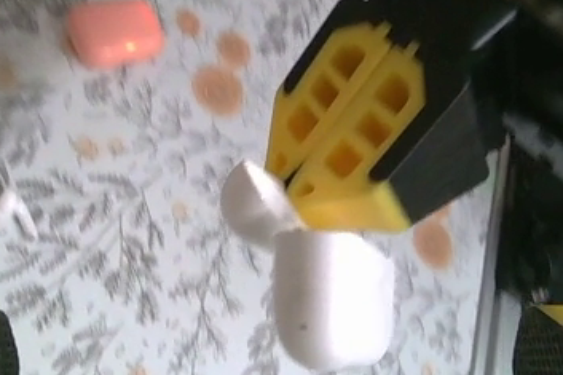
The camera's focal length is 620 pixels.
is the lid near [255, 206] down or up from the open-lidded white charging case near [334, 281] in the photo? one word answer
up

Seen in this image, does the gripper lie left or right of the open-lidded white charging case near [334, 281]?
left

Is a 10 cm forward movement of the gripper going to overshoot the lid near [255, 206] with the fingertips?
yes

